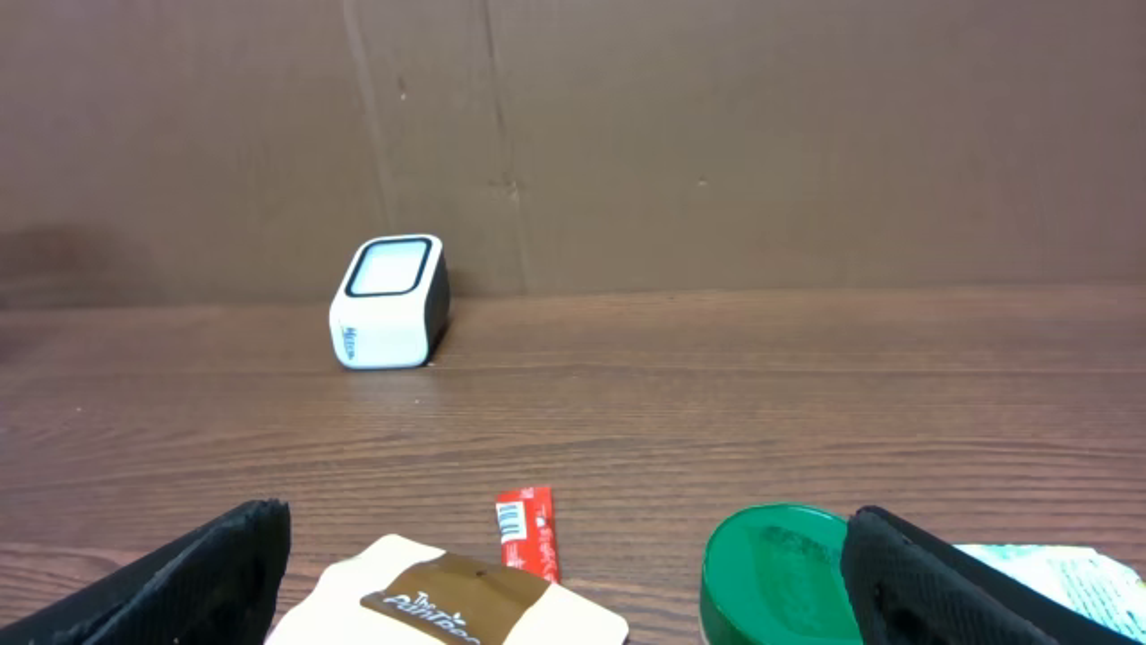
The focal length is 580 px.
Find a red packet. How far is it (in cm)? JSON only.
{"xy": [523, 504], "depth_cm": 34.9}
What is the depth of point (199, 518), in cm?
37.3
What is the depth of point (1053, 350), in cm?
44.5
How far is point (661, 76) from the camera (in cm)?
53.7
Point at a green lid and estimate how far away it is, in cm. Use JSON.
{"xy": [774, 597], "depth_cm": 18.8}
